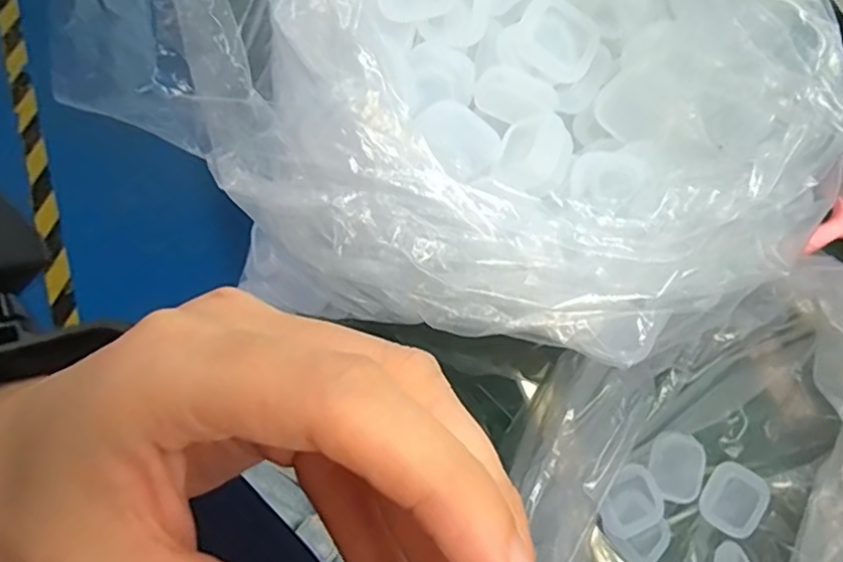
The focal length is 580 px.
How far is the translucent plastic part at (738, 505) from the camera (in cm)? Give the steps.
Edge pixels: (752, 471), (718, 531)
Real span ~ 5.9 cm
Span in the image = sqrt((752 - 718)**2 + (531 - 471)**2) = 69 px
Distance from the camera = focal length * real span / span in the image = 580 * 5.9 / 69 = 49.6 cm
